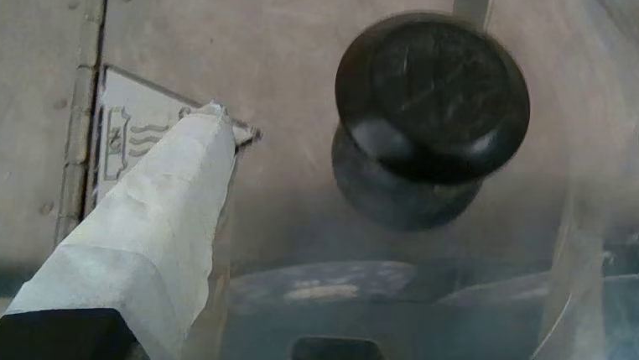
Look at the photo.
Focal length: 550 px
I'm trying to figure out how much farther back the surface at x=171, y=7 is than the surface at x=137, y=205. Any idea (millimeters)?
86 mm
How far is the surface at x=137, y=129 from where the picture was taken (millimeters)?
147 mm
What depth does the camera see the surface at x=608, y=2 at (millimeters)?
158 mm
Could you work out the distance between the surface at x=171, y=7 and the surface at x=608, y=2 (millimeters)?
132 mm
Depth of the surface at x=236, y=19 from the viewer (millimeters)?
159 mm
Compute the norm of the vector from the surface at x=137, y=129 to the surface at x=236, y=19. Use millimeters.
42 mm
